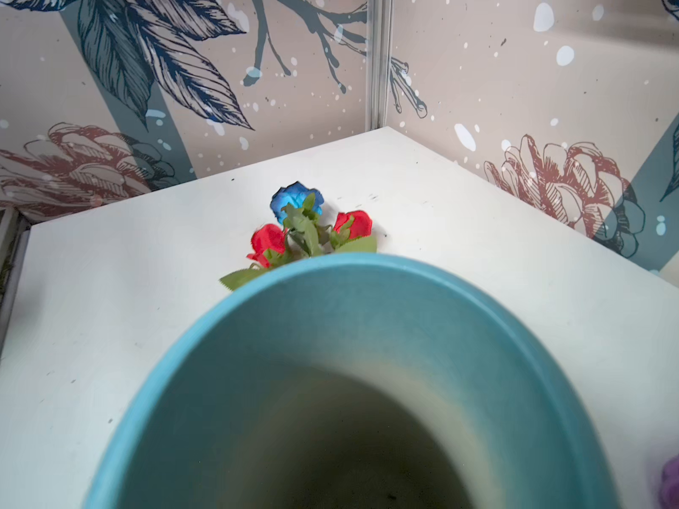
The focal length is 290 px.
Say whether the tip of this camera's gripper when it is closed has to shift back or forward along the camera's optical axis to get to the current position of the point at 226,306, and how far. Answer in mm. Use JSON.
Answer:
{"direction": "back", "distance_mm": 34}

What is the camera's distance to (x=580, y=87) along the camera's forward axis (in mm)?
374

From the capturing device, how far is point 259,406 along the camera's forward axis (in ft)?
0.255

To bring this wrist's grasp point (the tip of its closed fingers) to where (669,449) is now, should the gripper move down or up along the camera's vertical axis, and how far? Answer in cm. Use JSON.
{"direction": "down", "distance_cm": 10.9}

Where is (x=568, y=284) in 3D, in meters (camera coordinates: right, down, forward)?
(0.300, 0.037, 0.349)

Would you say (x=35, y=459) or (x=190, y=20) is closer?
(x=35, y=459)

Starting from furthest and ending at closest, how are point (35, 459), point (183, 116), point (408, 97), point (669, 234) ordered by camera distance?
point (408, 97) > point (183, 116) > point (669, 234) > point (35, 459)

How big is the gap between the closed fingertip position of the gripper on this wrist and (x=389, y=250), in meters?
0.325

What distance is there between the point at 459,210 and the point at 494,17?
29.7 cm

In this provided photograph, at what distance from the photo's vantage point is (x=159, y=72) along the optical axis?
0.516 meters

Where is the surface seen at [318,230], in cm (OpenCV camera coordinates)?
(-2.6, -3.0, 38.5)

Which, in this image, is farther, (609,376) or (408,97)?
(408,97)

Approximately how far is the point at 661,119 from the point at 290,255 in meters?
0.488

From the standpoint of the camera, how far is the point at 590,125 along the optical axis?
378 millimetres

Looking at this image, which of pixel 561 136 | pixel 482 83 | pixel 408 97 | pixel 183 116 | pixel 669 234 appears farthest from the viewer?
pixel 408 97

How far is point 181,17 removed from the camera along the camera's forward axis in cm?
49.1

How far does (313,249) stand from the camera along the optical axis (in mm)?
360

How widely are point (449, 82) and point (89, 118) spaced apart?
25.33 inches

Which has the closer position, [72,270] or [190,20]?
[72,270]

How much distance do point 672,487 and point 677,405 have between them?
0.095 metres

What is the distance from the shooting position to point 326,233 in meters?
0.382

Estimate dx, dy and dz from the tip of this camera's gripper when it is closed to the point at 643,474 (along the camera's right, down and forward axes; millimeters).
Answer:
(241, 119, 119)

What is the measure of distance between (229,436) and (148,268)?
40.9 centimetres

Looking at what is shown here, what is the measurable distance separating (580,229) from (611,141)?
0.421 feet

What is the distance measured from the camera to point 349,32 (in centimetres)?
62.4

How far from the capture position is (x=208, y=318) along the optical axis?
0.194ft

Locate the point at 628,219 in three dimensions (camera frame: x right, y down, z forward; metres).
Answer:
(0.415, -0.047, 0.373)
